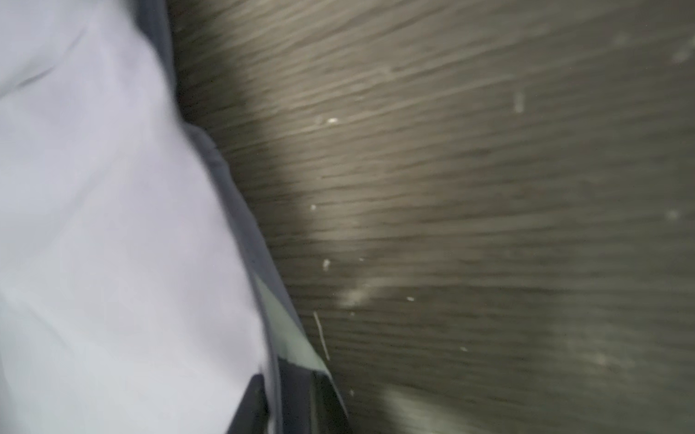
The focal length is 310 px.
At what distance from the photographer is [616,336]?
0.08 metres

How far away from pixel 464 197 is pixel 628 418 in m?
0.06

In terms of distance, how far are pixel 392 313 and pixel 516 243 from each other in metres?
0.04

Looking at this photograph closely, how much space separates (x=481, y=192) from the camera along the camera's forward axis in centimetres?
8.0

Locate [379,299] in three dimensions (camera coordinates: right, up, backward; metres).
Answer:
(0.009, -0.023, -0.096)

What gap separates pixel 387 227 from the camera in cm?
9.0

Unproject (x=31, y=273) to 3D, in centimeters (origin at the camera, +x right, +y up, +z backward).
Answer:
(-14.9, -2.5, -12.3)

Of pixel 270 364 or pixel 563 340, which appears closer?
pixel 563 340

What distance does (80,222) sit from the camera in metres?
0.10

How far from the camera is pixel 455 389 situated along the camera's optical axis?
0.10 meters

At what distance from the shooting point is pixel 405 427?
0.10 m

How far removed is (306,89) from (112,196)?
0.07 meters

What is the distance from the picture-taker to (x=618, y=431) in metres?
0.08

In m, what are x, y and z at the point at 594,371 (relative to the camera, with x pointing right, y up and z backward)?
(0.055, -0.033, -0.082)

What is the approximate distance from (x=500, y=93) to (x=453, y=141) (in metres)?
0.01

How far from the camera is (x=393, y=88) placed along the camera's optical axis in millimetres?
80

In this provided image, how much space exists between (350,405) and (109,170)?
0.11 meters

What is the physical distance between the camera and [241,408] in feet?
0.25

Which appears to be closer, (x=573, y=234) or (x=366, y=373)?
(x=573, y=234)

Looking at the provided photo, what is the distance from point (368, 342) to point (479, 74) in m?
0.08
